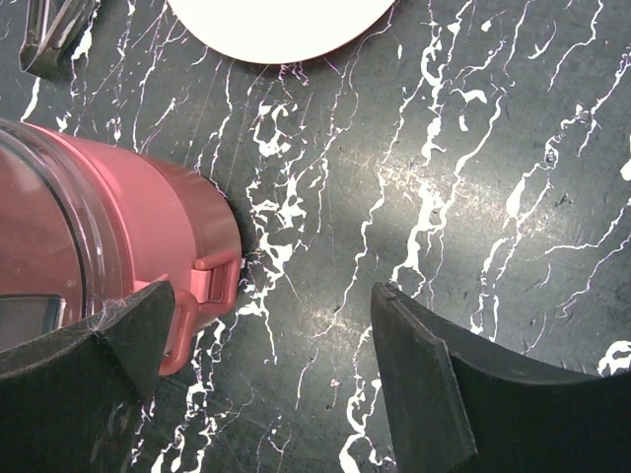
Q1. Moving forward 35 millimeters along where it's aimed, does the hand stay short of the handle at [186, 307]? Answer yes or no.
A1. No

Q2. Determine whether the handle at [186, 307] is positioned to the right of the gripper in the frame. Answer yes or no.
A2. No

